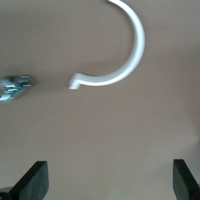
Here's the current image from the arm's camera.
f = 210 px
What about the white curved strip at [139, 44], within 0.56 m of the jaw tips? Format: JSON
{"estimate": true}
